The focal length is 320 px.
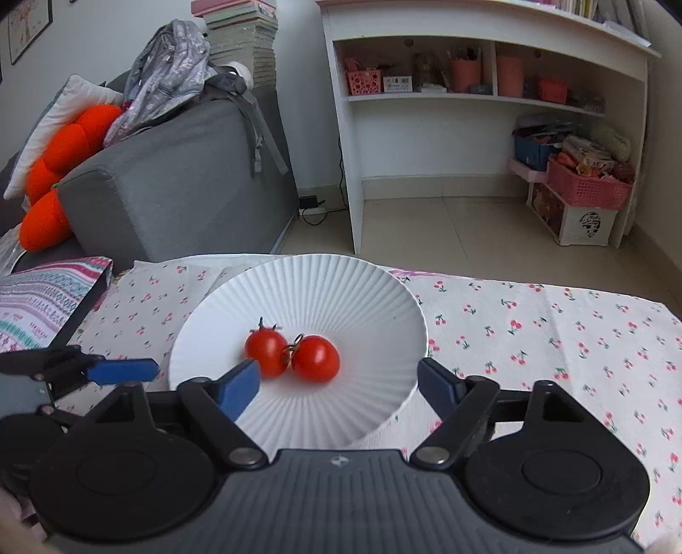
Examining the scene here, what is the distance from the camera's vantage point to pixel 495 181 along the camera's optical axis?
1141 millimetres

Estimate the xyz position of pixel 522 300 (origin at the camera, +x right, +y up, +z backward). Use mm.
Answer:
(189, -10, -287)

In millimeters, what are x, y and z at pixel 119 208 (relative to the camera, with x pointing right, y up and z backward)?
(-330, 123, -383)

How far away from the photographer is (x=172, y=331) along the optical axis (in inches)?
12.92

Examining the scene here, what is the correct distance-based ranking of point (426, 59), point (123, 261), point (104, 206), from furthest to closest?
point (426, 59) → point (123, 261) → point (104, 206)

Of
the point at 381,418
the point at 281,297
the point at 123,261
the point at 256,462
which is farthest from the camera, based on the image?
the point at 123,261

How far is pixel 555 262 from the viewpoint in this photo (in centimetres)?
82.4

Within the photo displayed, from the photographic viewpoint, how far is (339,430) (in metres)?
0.19

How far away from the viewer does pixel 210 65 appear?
0.59 metres

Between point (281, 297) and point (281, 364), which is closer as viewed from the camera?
point (281, 364)

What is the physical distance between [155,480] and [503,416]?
9.2cm

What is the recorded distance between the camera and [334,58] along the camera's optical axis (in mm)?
606

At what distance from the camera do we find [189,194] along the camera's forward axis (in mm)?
529

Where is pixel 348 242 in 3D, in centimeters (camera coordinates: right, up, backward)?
(3.4, 15.6, -103.1)

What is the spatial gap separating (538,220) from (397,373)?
1118 mm

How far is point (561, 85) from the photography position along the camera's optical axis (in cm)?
69.1

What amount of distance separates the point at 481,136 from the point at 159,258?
45.90 inches

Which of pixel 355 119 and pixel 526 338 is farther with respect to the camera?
pixel 355 119

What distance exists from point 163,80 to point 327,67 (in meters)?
0.64

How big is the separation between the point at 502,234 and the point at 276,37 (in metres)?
1.05

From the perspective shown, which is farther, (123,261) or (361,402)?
(123,261)

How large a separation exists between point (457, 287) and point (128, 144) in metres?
0.51

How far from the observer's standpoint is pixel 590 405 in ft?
0.61
